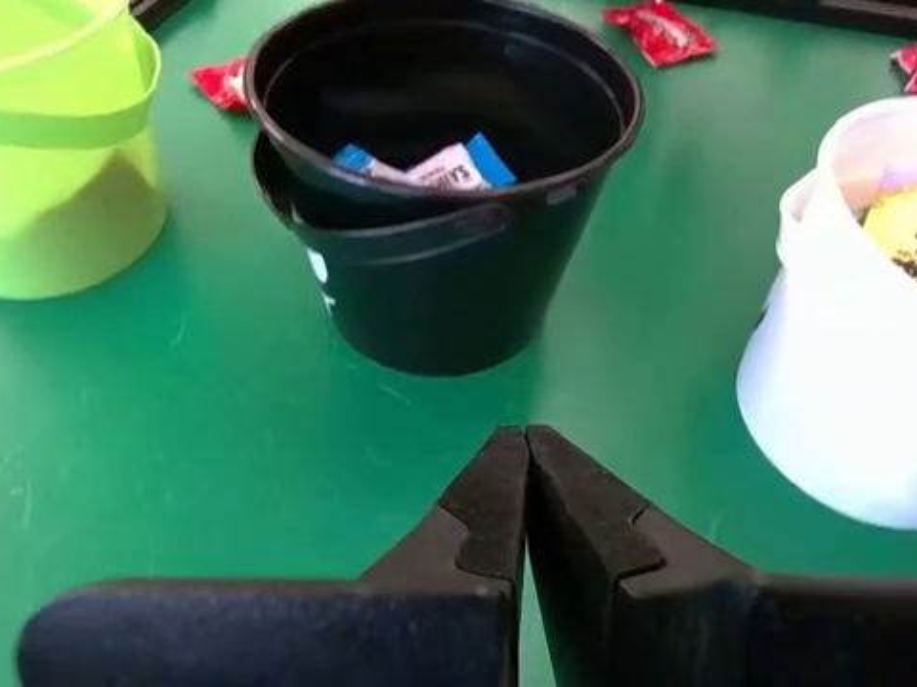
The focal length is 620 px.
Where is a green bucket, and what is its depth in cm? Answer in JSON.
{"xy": [6, 170], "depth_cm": 23.8}
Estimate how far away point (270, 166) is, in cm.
23.4
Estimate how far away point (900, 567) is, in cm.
24.1
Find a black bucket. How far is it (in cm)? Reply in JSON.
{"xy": [384, 75], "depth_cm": 28.6}
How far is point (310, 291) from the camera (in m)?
0.311
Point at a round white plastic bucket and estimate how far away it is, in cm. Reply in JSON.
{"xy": [908, 411], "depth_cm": 19.8}
